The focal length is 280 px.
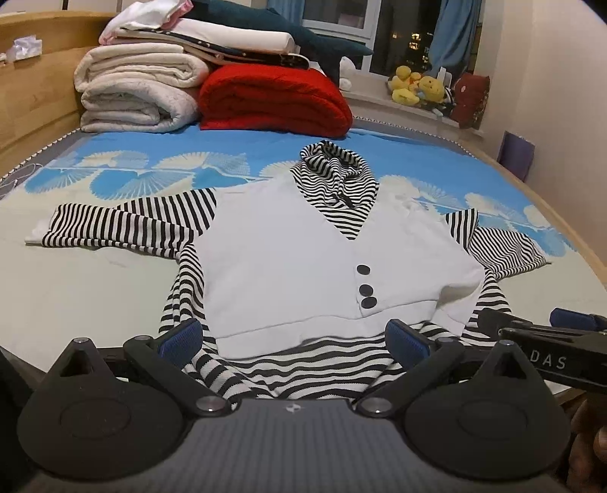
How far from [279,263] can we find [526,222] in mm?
844

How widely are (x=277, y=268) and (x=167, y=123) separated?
2.690 feet

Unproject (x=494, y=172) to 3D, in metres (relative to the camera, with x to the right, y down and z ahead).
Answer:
(0.939, -0.387, 1.067)

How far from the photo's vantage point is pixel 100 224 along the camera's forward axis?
1.275 feet

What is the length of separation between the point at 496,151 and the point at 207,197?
5.374 feet

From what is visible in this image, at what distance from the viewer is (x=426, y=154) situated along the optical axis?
3.450ft

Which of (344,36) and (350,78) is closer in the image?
(350,78)

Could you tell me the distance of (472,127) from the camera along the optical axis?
4.488 ft

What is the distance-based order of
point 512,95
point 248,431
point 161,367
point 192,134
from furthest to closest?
point 512,95, point 192,134, point 161,367, point 248,431

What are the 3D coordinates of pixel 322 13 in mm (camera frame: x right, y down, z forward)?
(197, -1899, 1615)

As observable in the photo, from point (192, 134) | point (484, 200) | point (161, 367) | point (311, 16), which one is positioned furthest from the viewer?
point (311, 16)

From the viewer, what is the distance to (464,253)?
48.1 centimetres

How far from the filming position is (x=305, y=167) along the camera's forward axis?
2.287ft

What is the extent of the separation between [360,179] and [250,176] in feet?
0.899

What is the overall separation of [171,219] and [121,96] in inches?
31.73

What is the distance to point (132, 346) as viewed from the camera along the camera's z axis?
0.081 m

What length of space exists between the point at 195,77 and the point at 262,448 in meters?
1.133

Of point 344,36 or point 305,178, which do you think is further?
point 344,36

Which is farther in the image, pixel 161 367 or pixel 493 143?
pixel 493 143

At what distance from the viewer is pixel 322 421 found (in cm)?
5.5

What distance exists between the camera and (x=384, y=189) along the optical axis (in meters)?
0.644

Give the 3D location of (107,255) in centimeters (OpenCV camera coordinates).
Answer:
(-30.1, 0.3, 37.6)

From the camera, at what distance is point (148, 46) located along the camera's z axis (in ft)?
2.473
